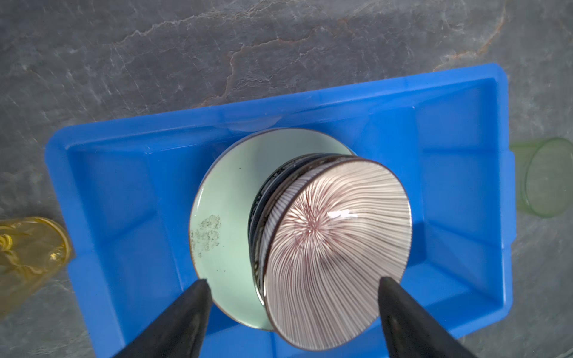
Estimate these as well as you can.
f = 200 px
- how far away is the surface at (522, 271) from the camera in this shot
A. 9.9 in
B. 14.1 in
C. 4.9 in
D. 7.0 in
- B
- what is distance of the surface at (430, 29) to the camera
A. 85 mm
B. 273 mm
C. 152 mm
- B
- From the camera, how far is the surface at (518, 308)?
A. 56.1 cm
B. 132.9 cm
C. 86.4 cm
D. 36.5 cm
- D
